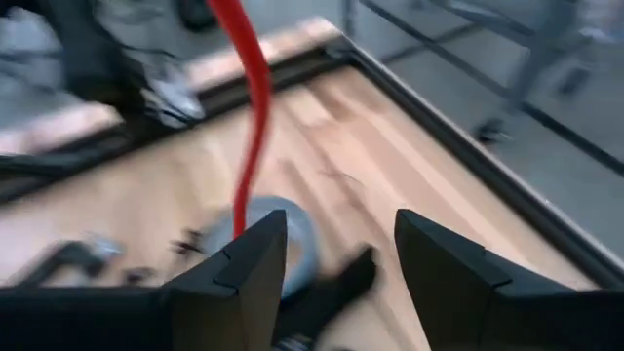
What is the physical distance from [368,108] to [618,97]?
1.749 m

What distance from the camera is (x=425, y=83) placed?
1.723 m

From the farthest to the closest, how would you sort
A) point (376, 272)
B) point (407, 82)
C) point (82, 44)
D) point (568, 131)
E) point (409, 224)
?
point (407, 82) → point (568, 131) → point (82, 44) → point (376, 272) → point (409, 224)

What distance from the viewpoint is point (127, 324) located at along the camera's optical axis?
34mm

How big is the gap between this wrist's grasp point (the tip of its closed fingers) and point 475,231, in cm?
30.4

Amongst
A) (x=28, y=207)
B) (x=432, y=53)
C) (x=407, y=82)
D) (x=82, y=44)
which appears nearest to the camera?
(x=82, y=44)

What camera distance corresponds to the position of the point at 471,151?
40.5 cm

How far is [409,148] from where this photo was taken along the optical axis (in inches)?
17.19

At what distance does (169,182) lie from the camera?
0.449 meters

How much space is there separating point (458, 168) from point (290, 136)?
0.782 feet

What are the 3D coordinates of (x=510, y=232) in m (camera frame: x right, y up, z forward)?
(0.221, -0.066, 0.348)

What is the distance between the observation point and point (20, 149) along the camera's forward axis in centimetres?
52.7

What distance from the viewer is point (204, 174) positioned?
1.480ft

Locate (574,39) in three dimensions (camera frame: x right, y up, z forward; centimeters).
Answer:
(93.9, 47.4, 111.4)

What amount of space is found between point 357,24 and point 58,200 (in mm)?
2138

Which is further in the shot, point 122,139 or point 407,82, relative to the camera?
point 407,82

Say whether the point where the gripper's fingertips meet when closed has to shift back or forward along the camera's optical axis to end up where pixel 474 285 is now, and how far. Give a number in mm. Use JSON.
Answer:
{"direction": "back", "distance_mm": 46}

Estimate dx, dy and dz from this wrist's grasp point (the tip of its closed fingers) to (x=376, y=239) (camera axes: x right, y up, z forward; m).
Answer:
(0.065, -0.058, 0.252)

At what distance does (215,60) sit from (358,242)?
467 millimetres

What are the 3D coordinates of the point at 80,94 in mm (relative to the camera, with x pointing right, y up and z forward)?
(-286, 97, 388)

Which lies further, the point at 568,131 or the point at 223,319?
the point at 568,131

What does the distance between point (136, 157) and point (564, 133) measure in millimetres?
1708

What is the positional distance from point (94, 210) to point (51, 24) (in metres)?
0.236

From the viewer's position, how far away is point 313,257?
28.0 cm

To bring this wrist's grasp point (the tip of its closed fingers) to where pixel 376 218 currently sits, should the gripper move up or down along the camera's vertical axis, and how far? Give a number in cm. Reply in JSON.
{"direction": "down", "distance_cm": 3.7}

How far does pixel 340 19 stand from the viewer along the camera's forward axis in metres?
2.224
